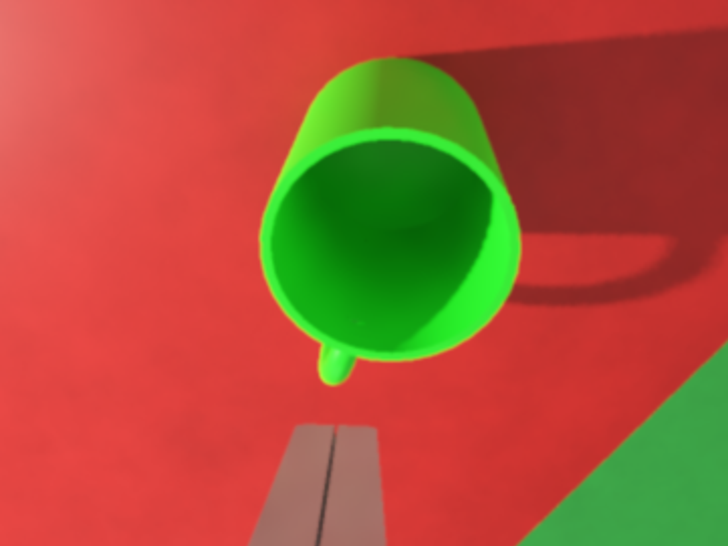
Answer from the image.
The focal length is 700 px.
**What's the distance from my viewpoint to the mug at column 390, row 218? Report lengths in inches. Just the number.**
12.0

**What's the depth of the surface at column 372, row 133 in this frame? Report lengths in inches. Just the number.**
7.5

**How far back from the lens is the surface at column 658, row 293? Report lengths in inches. Just the number.**
12.7

**Which of the two, the surface at column 646, row 367 or the surface at column 593, row 542, is further from the camera?**
surface at column 593, row 542

